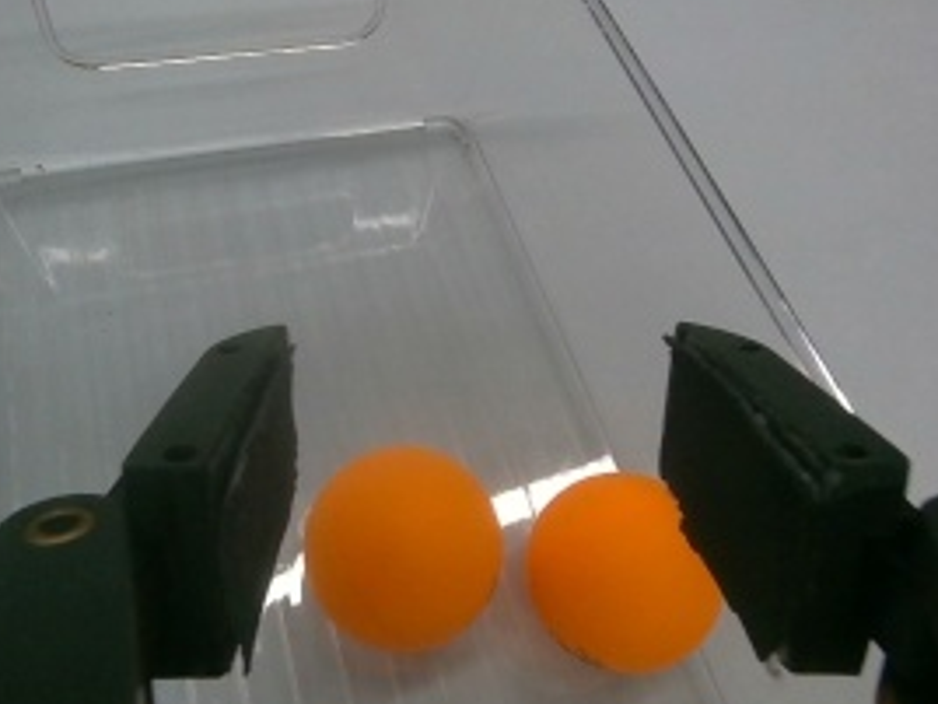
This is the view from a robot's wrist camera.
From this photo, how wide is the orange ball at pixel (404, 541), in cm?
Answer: 4.1 cm
